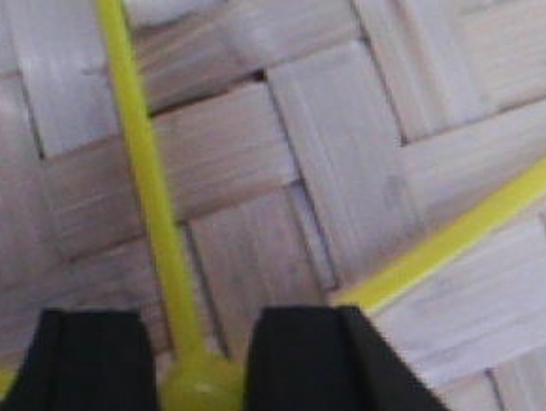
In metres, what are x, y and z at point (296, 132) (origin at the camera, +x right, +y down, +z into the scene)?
(0.003, -0.010, 0.134)

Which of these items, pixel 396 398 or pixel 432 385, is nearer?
pixel 396 398

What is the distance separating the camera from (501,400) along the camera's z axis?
0.131 metres

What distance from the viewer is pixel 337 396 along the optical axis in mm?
99

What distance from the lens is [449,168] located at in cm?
13.5

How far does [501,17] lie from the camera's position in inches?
5.65

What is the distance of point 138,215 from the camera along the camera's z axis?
13.2 centimetres

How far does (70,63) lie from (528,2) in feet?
0.232

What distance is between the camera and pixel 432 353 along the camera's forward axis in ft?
0.427

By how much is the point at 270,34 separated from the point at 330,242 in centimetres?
3.2

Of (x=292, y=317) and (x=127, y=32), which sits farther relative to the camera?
(x=127, y=32)

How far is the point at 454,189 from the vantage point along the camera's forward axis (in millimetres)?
135

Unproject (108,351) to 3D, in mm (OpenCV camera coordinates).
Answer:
(-18, 16, 102)

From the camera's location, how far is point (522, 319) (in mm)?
133

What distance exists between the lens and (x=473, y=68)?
140 millimetres

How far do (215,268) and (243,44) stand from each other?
33mm

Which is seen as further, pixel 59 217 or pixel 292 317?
pixel 59 217

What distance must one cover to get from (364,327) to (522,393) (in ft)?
0.120

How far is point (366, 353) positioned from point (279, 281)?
32mm

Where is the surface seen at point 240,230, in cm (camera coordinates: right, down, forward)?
(-0.5, 0.4, 13.1)

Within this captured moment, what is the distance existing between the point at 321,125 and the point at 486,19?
0.032m
